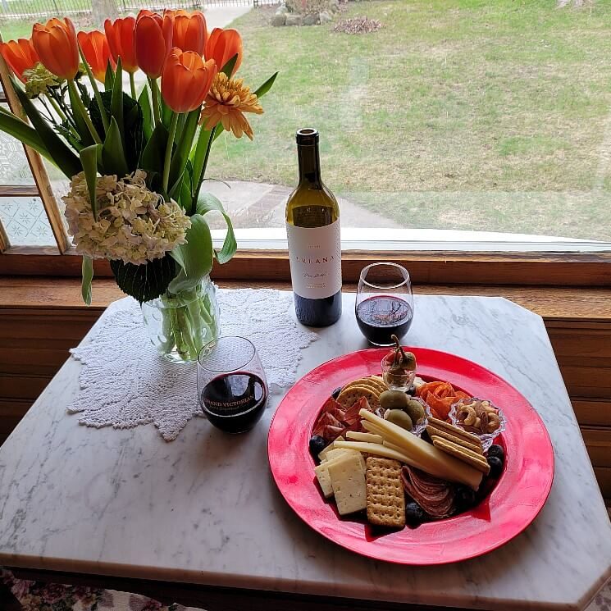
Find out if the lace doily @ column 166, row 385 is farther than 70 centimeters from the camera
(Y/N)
Y
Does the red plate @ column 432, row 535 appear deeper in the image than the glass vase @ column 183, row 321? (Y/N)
N
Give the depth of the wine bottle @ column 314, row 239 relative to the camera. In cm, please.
116.3
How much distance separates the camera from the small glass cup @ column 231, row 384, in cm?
106.2
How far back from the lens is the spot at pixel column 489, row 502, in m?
0.973
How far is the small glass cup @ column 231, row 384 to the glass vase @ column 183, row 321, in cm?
16.2
